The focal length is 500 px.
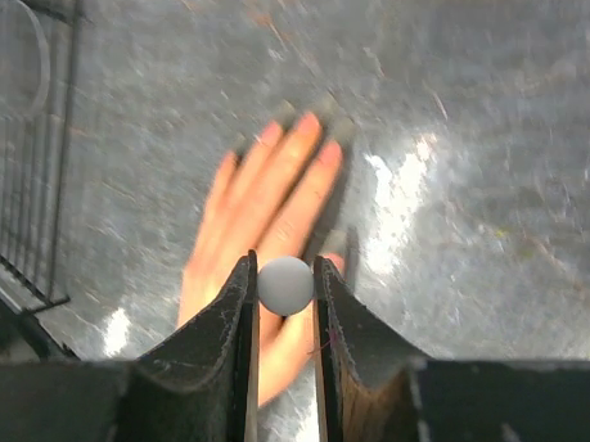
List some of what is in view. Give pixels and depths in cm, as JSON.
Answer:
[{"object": "small white round cap", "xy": [286, 285], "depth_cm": 13.2}]

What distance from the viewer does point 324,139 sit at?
237mm

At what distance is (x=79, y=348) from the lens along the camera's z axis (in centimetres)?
40.8

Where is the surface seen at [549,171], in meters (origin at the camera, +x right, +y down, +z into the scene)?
(0.096, -0.019, 0.187)

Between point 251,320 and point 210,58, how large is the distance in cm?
20.5

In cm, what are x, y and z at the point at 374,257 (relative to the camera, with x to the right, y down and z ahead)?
(3.7, 1.7, 23.7)

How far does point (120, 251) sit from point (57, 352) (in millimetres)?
144

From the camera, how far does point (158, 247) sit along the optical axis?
0.33 m

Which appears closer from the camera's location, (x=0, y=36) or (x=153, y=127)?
(x=153, y=127)

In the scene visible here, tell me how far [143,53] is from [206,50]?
52 mm

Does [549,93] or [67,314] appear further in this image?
[67,314]

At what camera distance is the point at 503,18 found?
0.18m

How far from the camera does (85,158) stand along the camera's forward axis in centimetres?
35.2

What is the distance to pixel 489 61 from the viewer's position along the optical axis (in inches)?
7.51

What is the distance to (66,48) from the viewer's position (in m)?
0.33

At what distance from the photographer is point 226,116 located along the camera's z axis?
0.27 meters

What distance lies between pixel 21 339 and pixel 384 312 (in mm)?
353

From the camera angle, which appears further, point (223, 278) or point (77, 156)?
point (77, 156)
